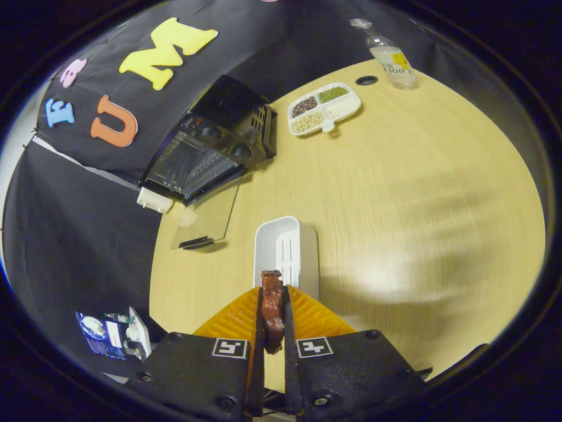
Would you say the spot at (317,275) or the spot at (273,244) is farther from the camera?
The spot at (273,244)

am i right that the white slotted tray seen at (285,249) is further from camera than the wooden table seen at (410,193)
Yes

Which is further into the scene, the spot at (315,340) or the spot at (335,230)?
The spot at (335,230)

